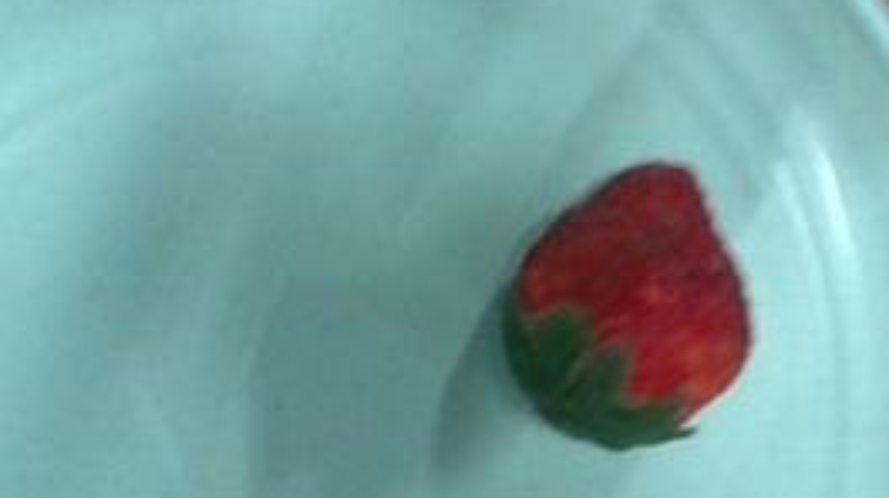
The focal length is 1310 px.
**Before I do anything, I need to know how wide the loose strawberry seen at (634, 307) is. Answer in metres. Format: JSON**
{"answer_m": 0.032}

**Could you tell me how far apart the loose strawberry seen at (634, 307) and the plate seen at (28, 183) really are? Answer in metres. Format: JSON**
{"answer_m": 0.077}

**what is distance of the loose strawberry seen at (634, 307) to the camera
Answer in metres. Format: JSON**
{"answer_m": 0.162}

